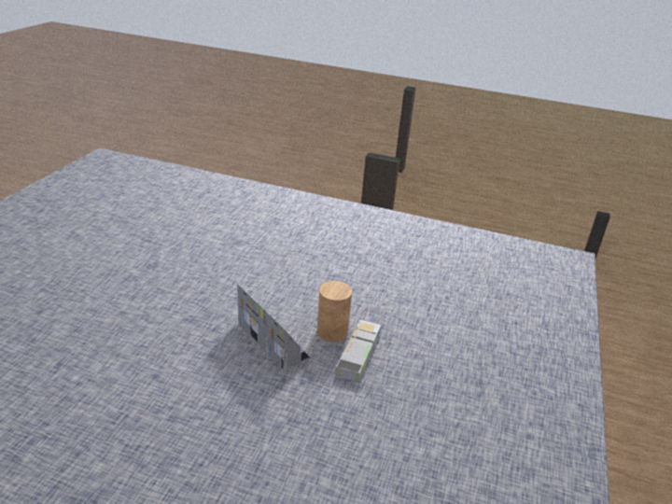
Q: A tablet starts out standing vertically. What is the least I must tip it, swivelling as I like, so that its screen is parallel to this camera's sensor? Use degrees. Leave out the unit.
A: 32
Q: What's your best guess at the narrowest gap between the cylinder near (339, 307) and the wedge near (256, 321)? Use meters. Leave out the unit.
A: 0.036
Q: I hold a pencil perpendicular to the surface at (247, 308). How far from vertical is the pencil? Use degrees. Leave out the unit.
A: 90
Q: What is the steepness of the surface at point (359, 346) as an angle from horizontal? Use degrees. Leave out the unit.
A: 0
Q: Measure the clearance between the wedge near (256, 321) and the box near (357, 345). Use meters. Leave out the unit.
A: 0.042
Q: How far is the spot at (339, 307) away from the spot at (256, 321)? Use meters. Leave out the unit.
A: 0.116
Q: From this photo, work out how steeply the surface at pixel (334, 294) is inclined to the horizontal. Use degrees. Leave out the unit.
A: 1
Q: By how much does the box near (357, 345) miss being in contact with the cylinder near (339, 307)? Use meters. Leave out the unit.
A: 0.010
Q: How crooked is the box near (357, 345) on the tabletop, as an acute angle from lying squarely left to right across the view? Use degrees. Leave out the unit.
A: 71
